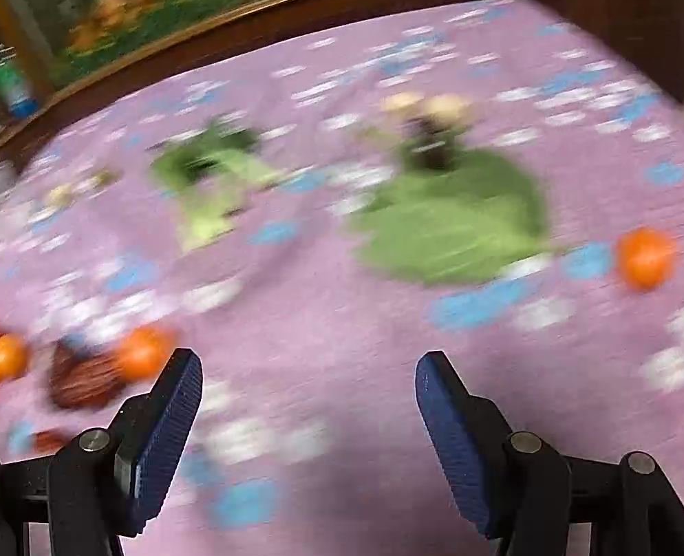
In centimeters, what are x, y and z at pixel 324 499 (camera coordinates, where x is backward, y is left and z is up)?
(-16.5, 0.6, -9.6)

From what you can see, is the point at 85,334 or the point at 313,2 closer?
the point at 85,334

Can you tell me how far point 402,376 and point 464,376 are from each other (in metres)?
0.029

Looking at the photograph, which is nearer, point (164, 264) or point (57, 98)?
point (164, 264)

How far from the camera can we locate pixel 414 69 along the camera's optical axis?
0.407m

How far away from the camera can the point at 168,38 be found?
1.077 meters

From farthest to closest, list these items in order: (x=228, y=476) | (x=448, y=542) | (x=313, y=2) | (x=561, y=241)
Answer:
(x=313, y=2) > (x=561, y=241) > (x=228, y=476) > (x=448, y=542)

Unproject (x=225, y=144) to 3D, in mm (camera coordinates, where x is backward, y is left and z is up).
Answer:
(-362, 106, 122)

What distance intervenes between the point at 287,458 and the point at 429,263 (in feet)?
0.412

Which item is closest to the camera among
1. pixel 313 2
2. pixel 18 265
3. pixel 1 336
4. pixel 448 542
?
pixel 448 542

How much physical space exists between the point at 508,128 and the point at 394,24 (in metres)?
0.333

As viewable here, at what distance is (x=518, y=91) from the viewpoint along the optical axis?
13.06 inches

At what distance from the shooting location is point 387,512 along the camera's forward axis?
0.154m

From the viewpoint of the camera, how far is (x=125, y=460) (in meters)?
0.066

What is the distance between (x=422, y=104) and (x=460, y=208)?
145 mm

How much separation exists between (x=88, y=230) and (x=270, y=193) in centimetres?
20.6

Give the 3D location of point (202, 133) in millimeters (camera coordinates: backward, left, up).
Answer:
(-377, 134, 139)

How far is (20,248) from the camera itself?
394 millimetres

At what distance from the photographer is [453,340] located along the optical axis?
0.656 feet

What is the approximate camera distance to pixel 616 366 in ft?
0.537

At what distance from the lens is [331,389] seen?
0.200m

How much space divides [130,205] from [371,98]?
0.260 m

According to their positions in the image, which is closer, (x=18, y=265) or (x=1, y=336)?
(x=1, y=336)
